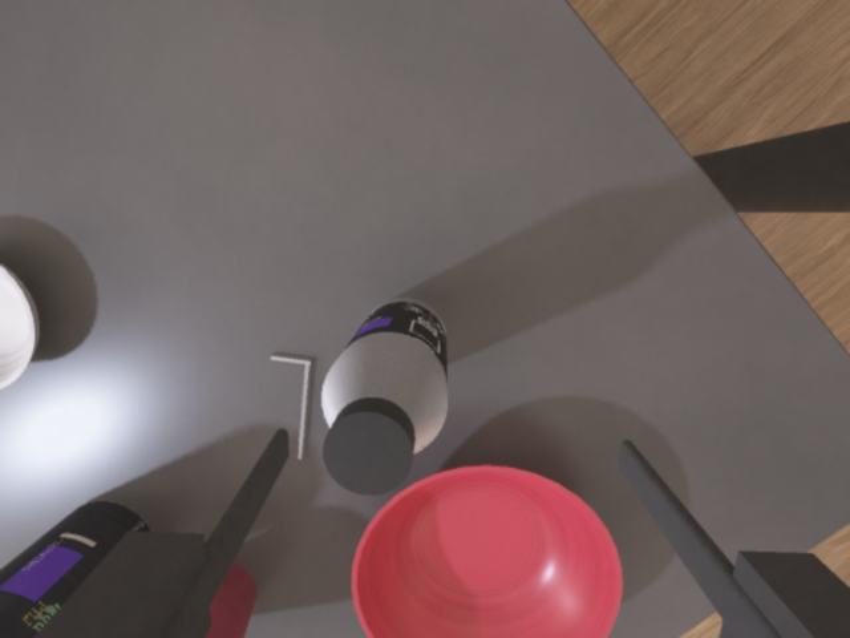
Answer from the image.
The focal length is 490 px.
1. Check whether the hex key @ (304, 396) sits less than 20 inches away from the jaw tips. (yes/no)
yes
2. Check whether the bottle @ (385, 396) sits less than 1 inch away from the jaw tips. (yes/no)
no
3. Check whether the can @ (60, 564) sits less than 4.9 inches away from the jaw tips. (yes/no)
no
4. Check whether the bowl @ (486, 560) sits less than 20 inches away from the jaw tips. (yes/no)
yes
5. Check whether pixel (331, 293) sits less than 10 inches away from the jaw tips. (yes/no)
yes
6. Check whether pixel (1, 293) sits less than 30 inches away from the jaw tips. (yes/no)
yes
